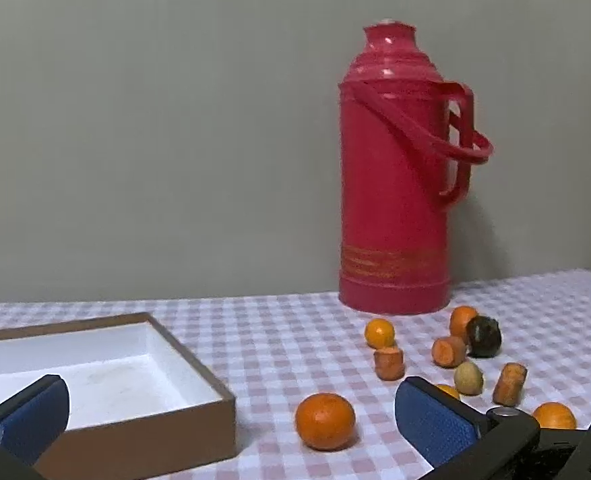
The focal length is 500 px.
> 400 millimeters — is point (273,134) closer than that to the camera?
No
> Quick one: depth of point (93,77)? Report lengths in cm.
66.1 centimeters
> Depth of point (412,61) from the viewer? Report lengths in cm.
59.0 centimeters
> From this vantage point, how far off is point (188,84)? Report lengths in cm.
68.5 centimeters
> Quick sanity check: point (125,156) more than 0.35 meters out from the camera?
Yes
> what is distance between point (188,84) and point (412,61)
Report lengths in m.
0.313 meters
